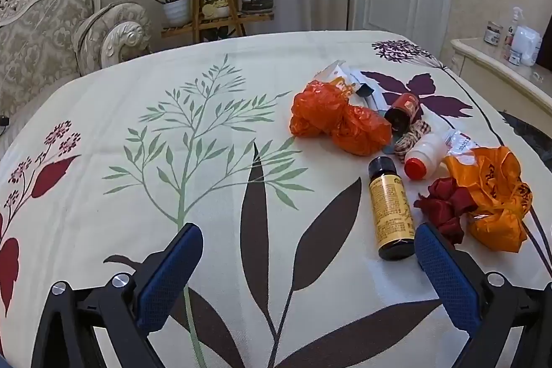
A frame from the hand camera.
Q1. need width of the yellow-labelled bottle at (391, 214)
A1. ~23 millimeters

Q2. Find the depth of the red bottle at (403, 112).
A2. ~200 millimeters

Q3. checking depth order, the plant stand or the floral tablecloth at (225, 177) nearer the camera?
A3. The floral tablecloth

